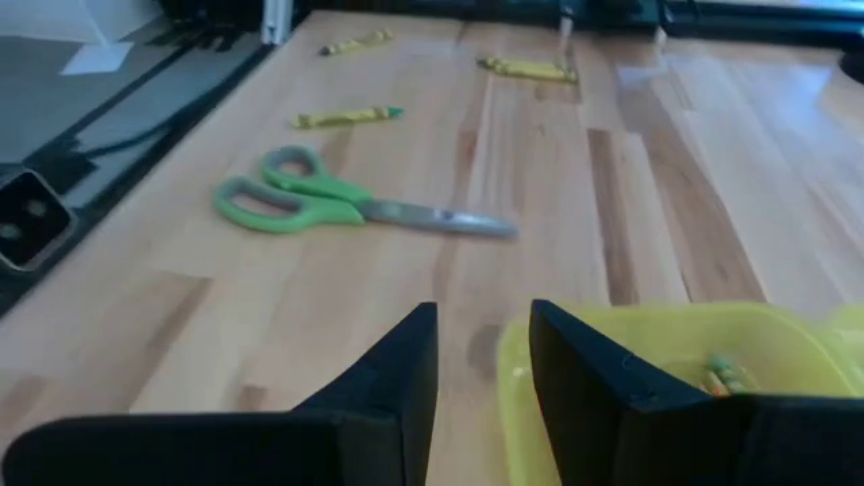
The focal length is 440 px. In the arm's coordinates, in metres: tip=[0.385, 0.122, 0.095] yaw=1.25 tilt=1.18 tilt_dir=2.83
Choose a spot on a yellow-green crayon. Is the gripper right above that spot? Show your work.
Yellow-green crayon: pixel (375, 114)
Spot straight below the gripper: (469, 468)
Error right in the image ≈ -0.067 m
Error up in the image ≈ 0.271 m
Image right, in the arm's axes = (cos(yaw), sin(yaw)) = (cos(1.25), sin(1.25)) = (0.315, 0.949)
Image up, in the arm's axes = (-sin(yaw), cos(yaw)) = (-0.949, 0.315)
Move = error right * image right + error up * image up = -0.067 * (0.315, 0.949) + 0.271 * (-0.949, 0.315) = (-0.278, 0.022) m
Goal = tip + move = (0.385, 0.122) + (-0.278, 0.022) = (0.107, 0.144) m
Distance to move = sqrt((-0.278)^2 + 0.022^2) = 0.279 m
Lined up (within 0.02 m)? 0.279 >= 0.02, so no
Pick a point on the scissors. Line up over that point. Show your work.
Scissors: pixel (321, 200)
Spot straight below the gripper: (469, 468)
Error right in the image ≈ -0.089 m
Error up in the image ≈ 0.156 m
Image right, in the arm's axes = (cos(yaw), sin(yaw)) = (cos(1.25), sin(1.25)) = (0.315, 0.949)
Image up, in the arm's axes = (-sin(yaw), cos(yaw)) = (-0.949, 0.315)
Move = error right * image right + error up * image up = -0.089 * (0.315, 0.949) + 0.156 * (-0.949, 0.315) = (-0.176, -0.035) m
Goal = tip + move = (0.385, 0.122) + (-0.176, -0.035) = (0.209, 0.087) m
Distance to move = sqrt((-0.176)^2 + (-0.035)^2) = 0.179 m
Already lined up (within 0.02 m)? 0.179 >= 0.02, so no
